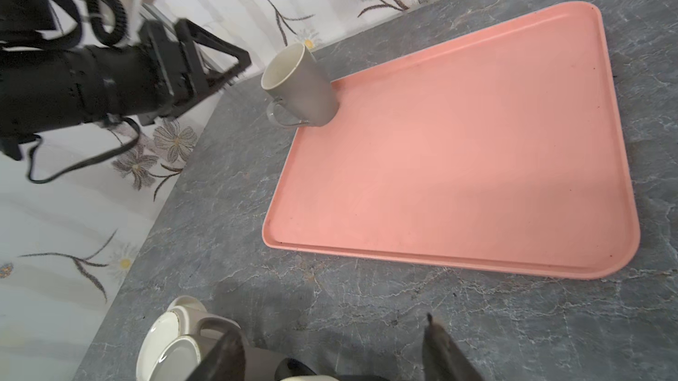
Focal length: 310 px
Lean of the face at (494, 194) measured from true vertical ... 89°
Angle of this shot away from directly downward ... 46°
